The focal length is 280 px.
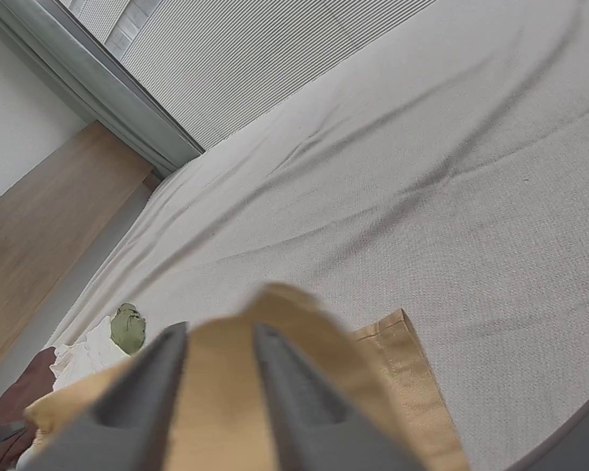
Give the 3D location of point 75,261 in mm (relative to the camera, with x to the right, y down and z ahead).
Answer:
(-803, 135, 841)

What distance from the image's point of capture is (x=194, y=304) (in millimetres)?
389

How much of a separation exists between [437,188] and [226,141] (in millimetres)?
887

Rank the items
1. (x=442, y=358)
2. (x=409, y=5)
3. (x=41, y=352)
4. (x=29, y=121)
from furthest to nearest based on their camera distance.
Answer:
1. (x=29, y=121)
2. (x=409, y=5)
3. (x=41, y=352)
4. (x=442, y=358)

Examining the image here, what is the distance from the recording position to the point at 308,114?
0.62 metres

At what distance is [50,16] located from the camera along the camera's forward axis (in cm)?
63.1

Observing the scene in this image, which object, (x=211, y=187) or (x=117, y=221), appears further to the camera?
(x=117, y=221)

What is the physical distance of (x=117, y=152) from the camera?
1087 mm

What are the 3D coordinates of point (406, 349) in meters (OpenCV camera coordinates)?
(0.080, 0.080, 0.193)

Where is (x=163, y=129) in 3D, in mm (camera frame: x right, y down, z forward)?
(-562, -459, 1059)

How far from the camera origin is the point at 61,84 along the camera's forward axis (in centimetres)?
85.0

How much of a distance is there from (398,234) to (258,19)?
0.92 m

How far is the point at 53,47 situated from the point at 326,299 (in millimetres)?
1390

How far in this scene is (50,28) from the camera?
64.5 centimetres

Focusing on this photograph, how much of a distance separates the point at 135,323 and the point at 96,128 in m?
1.11

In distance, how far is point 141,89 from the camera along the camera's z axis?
3.316ft

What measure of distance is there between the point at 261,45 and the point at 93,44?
2.625 ft

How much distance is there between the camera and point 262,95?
38.73 inches

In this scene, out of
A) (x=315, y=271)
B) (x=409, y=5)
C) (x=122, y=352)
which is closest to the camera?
(x=315, y=271)

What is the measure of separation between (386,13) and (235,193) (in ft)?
2.51

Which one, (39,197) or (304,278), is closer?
(304,278)

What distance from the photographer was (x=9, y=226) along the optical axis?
658 millimetres

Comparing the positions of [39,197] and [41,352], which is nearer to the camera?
[41,352]
